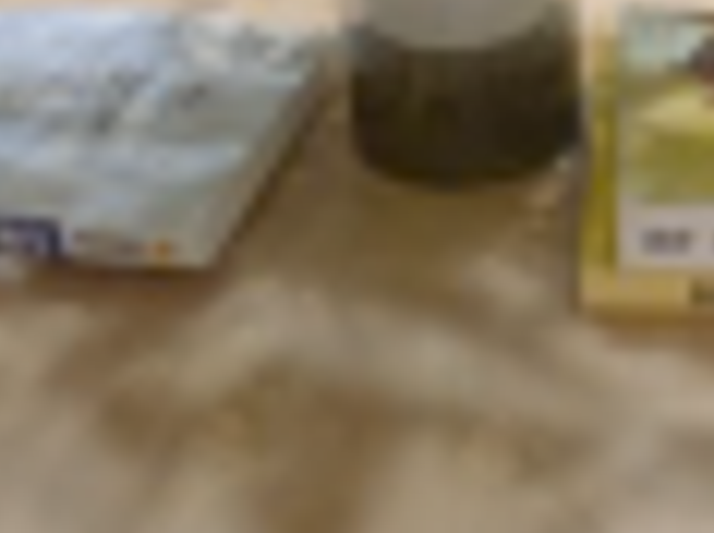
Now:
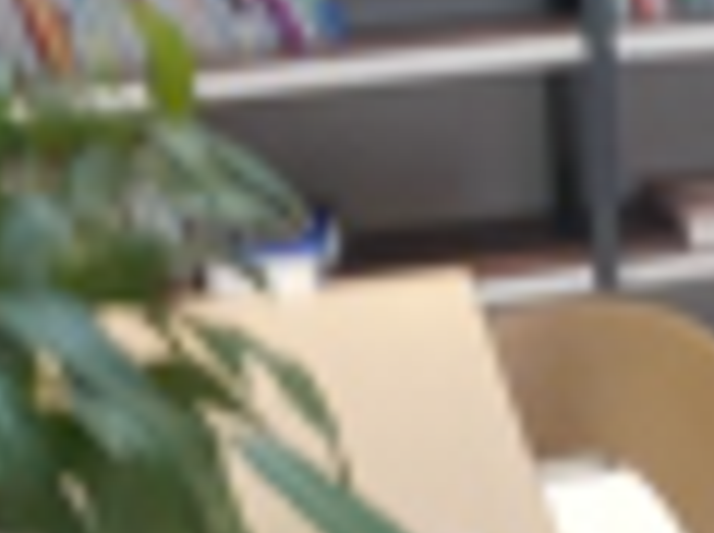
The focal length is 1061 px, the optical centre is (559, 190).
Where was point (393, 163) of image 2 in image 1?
out of view
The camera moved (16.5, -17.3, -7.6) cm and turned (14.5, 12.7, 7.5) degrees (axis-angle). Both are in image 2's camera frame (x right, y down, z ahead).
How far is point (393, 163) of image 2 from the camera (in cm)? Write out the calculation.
In image 1: out of view, so can't triangulate
Depth: about 204.6 cm
